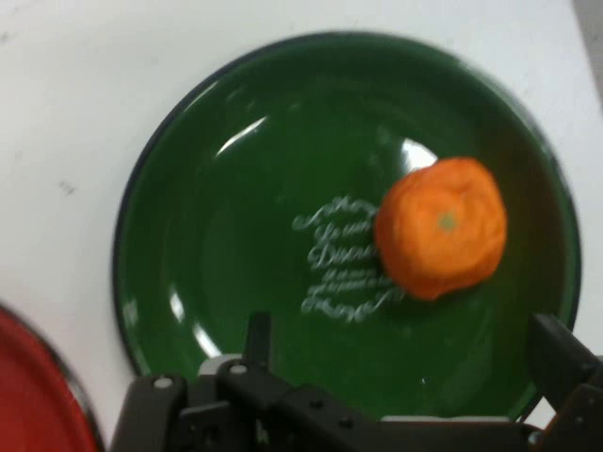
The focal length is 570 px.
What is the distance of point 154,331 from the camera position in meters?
0.282

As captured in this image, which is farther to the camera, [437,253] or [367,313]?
[367,313]

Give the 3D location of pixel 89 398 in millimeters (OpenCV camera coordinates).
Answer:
(-110, 90, 299)

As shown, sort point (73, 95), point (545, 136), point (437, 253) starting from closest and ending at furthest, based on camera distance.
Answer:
point (437, 253), point (545, 136), point (73, 95)

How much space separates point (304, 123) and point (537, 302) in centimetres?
15.0

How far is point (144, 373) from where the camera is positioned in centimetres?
27.0

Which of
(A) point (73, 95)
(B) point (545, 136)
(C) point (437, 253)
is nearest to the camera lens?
(C) point (437, 253)

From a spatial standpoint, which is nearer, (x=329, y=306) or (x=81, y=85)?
(x=329, y=306)

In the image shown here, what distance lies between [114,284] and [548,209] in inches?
8.46

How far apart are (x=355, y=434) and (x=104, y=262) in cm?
24.0

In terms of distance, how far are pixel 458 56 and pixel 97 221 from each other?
21.8cm

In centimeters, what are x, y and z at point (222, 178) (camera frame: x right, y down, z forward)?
(-4.2, -2.5, 30.5)

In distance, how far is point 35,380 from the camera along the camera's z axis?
289 mm

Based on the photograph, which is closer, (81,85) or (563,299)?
(563,299)

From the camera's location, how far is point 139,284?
0.931 feet

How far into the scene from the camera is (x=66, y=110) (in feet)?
1.071

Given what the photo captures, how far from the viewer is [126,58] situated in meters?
0.330

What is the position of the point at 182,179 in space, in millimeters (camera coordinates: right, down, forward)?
(-62, -24, 297)

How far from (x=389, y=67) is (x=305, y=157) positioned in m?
0.065

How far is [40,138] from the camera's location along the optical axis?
0.325m

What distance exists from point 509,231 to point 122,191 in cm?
20.7

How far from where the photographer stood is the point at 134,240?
0.933 feet

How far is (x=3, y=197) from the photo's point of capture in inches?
12.62
